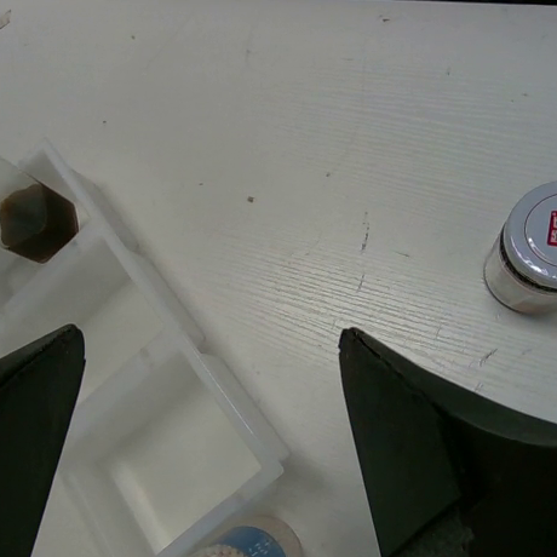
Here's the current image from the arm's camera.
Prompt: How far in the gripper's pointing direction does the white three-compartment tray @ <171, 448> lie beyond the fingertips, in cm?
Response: 6.6 cm

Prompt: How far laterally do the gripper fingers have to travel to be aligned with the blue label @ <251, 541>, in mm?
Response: 19 mm to the right

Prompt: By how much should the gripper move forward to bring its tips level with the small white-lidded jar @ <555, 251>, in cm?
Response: 9.7 cm

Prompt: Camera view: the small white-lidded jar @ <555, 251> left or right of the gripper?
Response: right

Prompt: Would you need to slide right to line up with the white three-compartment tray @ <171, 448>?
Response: no

